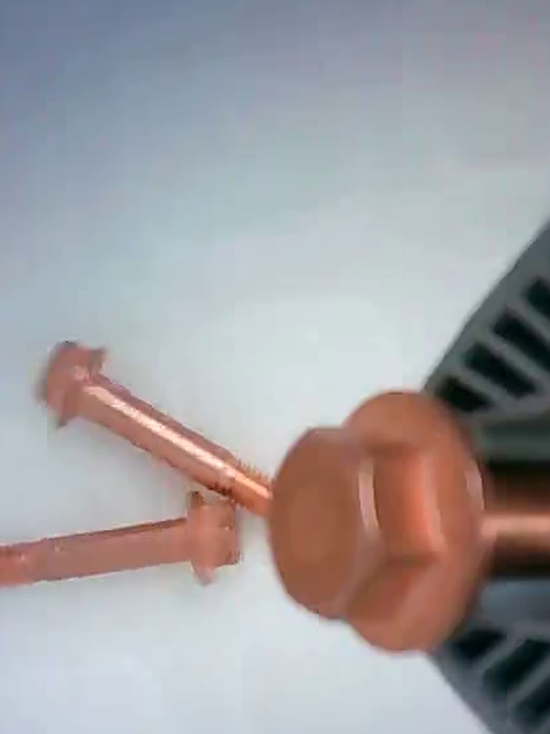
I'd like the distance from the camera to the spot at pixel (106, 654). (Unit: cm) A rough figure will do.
28
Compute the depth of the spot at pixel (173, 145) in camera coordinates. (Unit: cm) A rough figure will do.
31
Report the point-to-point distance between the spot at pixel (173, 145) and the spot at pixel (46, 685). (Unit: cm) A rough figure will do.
27
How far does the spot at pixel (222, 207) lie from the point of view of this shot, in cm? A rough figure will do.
31
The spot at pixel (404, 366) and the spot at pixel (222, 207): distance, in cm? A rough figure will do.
13
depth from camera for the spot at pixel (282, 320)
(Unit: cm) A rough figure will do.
31
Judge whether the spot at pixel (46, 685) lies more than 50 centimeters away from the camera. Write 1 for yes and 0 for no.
0
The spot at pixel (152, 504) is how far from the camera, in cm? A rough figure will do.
29
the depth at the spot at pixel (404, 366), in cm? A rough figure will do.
32
